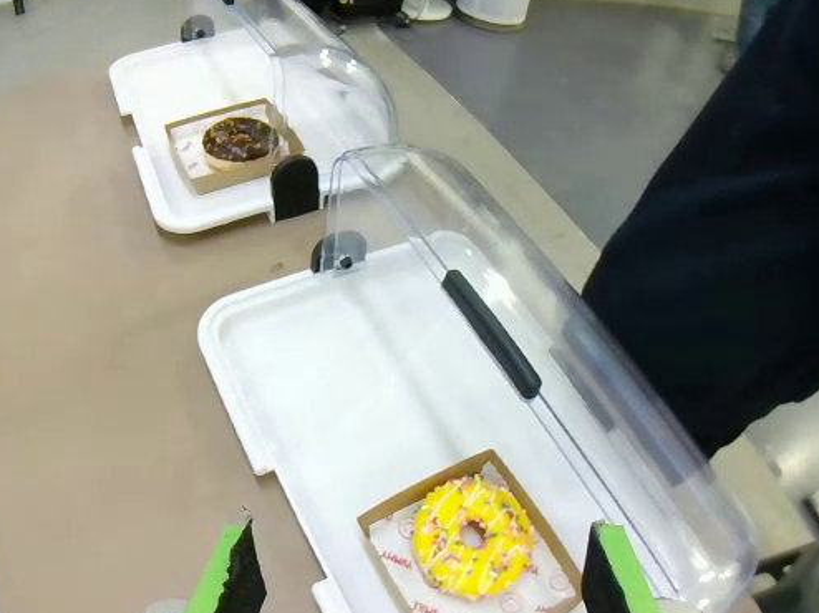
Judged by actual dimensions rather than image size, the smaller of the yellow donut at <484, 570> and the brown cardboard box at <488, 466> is the yellow donut.
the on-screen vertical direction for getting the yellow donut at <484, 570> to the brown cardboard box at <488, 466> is up
